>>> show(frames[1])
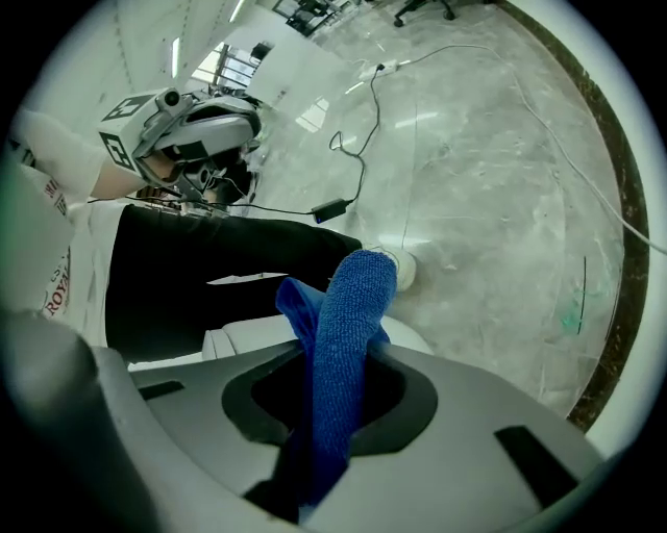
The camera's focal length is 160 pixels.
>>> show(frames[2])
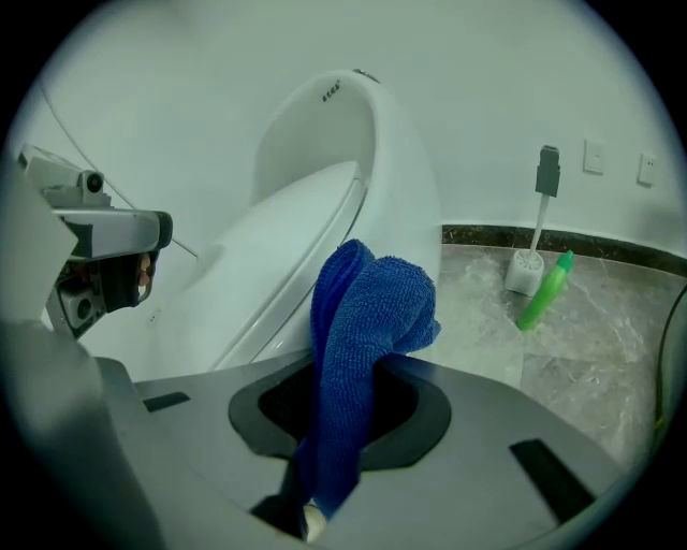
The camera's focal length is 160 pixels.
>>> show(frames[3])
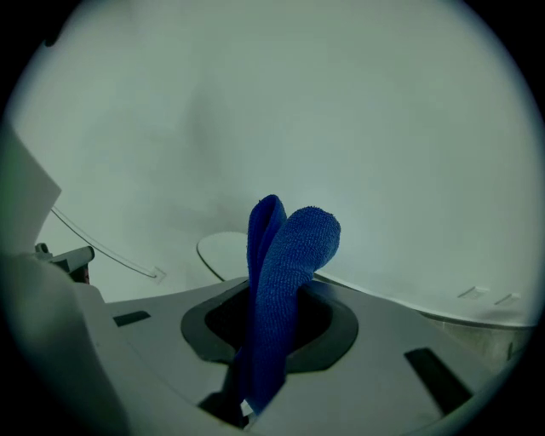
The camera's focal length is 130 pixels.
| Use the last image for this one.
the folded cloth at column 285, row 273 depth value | 3.0 inches |
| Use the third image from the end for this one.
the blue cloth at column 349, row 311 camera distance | 3.2 inches |
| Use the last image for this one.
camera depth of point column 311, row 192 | 12.6 inches |
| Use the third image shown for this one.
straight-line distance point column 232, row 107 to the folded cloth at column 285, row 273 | 16.7 inches |
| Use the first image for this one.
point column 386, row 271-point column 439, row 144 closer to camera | point column 386, row 271 |
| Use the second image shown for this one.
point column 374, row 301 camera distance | 3.3 inches |
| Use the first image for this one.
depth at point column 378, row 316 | 3.5 inches |
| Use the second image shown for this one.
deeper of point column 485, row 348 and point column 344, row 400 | point column 485, row 348 |
